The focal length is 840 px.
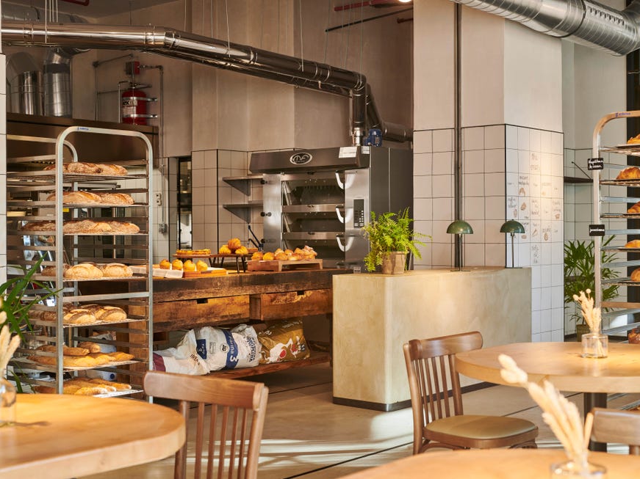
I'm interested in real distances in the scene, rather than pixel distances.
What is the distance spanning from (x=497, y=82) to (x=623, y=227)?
7.24 feet

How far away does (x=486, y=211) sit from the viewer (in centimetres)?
734

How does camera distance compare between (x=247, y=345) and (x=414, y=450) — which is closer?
(x=414, y=450)

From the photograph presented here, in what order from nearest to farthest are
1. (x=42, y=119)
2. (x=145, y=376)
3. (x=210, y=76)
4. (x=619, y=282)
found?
(x=145, y=376), (x=619, y=282), (x=42, y=119), (x=210, y=76)

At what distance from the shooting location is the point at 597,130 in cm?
550

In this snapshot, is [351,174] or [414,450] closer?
[414,450]

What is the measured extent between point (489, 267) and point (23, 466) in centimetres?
586

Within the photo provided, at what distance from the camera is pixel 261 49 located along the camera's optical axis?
906 cm

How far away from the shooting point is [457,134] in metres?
7.46

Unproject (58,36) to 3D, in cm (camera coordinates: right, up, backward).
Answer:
(-219, 170, -702)

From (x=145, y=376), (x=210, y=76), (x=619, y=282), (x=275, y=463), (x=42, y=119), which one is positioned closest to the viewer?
(x=145, y=376)

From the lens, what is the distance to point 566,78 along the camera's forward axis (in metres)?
9.95

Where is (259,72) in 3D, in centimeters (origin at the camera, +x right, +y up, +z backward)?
(-61, 169, -844)

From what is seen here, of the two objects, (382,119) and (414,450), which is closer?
(414,450)

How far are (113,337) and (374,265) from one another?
6.41ft

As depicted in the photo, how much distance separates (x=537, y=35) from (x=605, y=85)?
2547 millimetres

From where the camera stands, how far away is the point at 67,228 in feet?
16.2

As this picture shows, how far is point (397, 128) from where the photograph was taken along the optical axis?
1020cm

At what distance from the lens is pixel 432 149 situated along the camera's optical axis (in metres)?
7.59

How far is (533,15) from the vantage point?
6871 millimetres

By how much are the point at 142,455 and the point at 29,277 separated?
2030 millimetres

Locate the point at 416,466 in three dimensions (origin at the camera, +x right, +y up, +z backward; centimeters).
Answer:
(22, -51, -190)

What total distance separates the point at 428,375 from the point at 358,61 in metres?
7.53
